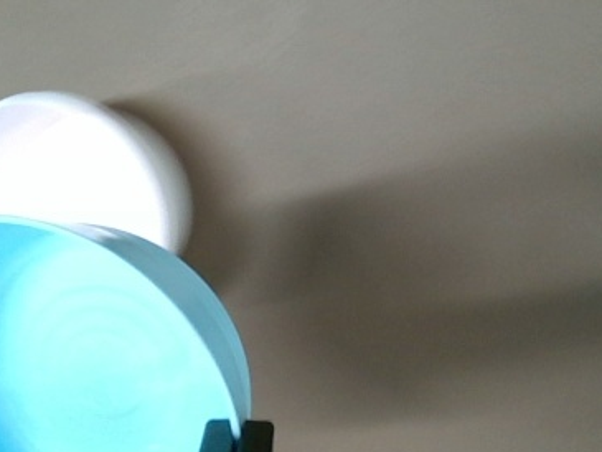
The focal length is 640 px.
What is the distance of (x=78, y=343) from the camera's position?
0.197 metres

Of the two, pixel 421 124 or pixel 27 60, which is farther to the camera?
pixel 27 60

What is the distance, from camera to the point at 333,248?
0.308 meters

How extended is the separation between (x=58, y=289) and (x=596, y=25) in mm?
228

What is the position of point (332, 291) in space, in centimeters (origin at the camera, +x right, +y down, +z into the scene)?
(1.5, 3.2, 31.4)

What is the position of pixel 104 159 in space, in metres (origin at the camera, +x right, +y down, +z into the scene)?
(-0.094, -0.032, 0.304)

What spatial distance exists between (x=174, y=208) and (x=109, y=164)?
0.037 metres

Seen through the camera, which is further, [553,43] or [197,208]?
[197,208]

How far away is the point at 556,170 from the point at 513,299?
0.061 metres

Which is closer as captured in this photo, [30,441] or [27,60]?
[30,441]

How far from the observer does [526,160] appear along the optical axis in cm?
27.9

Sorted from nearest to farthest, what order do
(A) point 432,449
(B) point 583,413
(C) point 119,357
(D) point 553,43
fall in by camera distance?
(C) point 119,357 < (D) point 553,43 < (B) point 583,413 < (A) point 432,449

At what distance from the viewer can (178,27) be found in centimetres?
30.1

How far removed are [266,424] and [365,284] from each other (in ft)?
0.522

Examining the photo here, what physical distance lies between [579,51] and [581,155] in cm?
4.3

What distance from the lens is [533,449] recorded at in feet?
1.011

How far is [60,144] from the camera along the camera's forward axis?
0.305 metres

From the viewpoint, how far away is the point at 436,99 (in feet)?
0.923

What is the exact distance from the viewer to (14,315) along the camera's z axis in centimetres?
19.5

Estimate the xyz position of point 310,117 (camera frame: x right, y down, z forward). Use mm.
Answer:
(4, -50, 297)

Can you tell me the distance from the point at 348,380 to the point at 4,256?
0.190 meters

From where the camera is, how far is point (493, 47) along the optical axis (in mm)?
271

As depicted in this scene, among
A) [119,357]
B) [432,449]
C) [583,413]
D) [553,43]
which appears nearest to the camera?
[119,357]
